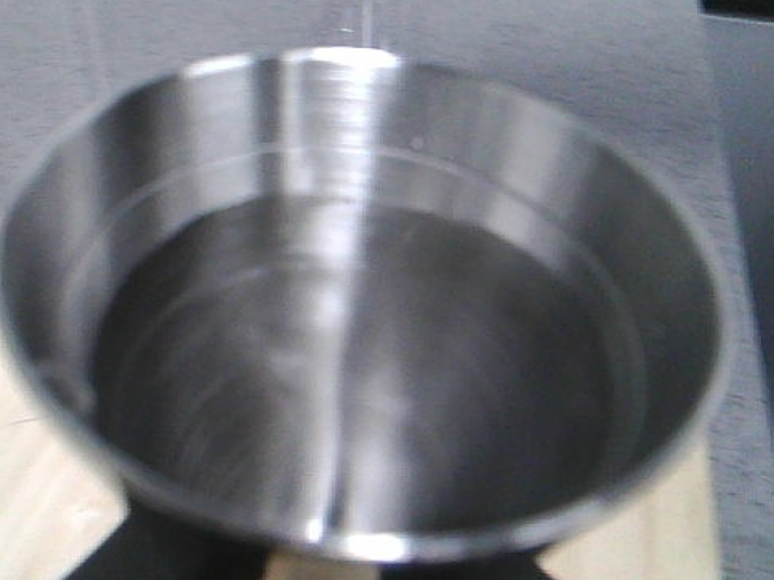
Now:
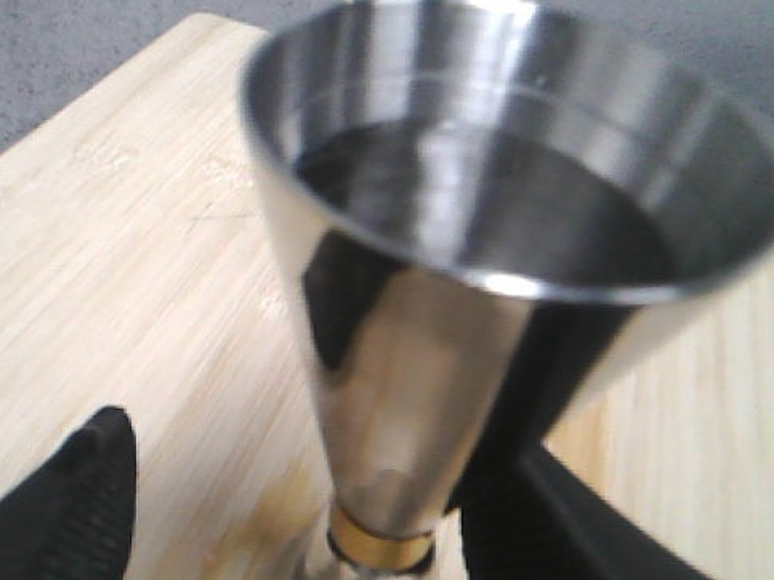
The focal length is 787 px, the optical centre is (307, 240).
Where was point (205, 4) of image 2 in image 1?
hidden
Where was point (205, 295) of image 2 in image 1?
[15, 512]
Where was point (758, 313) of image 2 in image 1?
hidden
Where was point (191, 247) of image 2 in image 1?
[9, 457]
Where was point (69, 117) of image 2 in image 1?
out of view
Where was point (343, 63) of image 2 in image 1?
moved
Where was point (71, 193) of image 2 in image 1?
out of view
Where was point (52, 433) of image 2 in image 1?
out of view
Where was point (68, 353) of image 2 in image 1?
out of view
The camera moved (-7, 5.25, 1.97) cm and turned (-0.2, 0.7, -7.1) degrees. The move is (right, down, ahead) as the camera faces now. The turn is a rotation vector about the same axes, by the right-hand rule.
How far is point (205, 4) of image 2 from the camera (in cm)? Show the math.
Match in image 1: hidden, so can't triangulate
Depth by eye ≈ 39.9 cm
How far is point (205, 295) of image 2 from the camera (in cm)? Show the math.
Match in image 1: (15, 512)
Lens distortion: small
Corrected for the turn = (15, 512) rotated by (0.2, -0.7, 7.1) degrees = (-27, 471)
Disparity in x = -27 − 205 = -232 px
Pixels from centre = -27 − 307 = -334 px
Depth = (focal length × move right − pixels from centre × move ahead) / disparity = (787 × (-7) − (-334) × 1.97) / (-232) = (-5509 − (-657.98)) / (-232) = -4851.02 / (-232) = 20.9 cm
